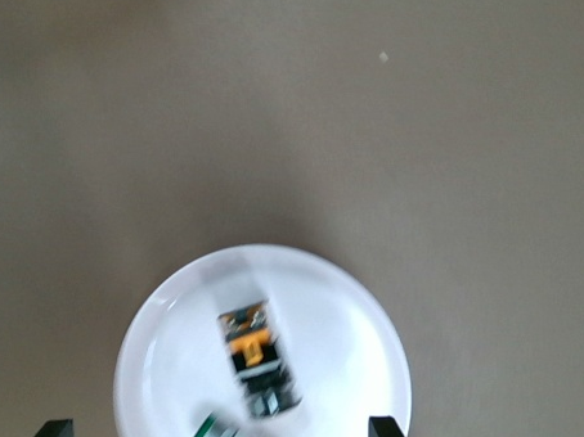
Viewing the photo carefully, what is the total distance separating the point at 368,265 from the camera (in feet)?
1.056

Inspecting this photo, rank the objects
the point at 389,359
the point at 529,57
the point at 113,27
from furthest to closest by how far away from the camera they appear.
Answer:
the point at 113,27 > the point at 529,57 > the point at 389,359

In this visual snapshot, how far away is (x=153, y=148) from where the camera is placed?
342 mm

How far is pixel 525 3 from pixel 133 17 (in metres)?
0.262

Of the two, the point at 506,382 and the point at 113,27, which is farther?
the point at 113,27

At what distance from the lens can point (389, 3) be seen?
1.116 feet

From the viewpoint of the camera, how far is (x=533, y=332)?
309 mm

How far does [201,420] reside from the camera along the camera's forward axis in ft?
1.022

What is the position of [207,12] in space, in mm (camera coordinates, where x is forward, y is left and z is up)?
(350, 59, 144)

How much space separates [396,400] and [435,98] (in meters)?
0.192

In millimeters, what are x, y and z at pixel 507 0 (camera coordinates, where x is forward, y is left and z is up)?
(334, -137, 139)

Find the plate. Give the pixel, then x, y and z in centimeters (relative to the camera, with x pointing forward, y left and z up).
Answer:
(354, 319), at (31.0, -3.8, -6.3)

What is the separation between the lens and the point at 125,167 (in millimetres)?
343

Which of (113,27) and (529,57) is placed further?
(113,27)

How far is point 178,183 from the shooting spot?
338 mm

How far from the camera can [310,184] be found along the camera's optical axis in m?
0.331

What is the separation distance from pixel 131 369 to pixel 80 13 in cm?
25.8

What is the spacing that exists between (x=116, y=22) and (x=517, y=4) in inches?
10.63
